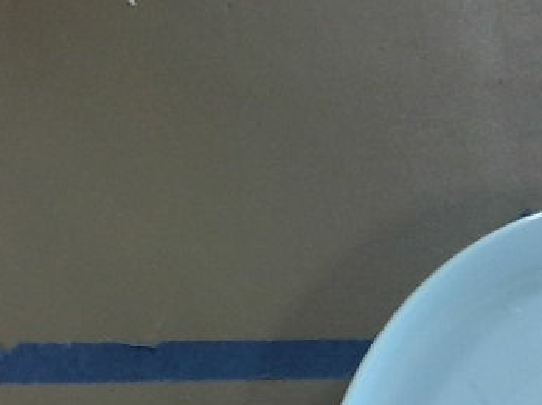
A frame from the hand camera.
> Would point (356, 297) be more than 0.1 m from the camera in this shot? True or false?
True.
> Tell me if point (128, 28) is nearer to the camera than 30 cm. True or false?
True.
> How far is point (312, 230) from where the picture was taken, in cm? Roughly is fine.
19 cm.
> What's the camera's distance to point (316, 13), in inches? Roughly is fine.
9 in.
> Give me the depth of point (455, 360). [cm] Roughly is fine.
17 cm.
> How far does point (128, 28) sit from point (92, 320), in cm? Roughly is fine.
8 cm.
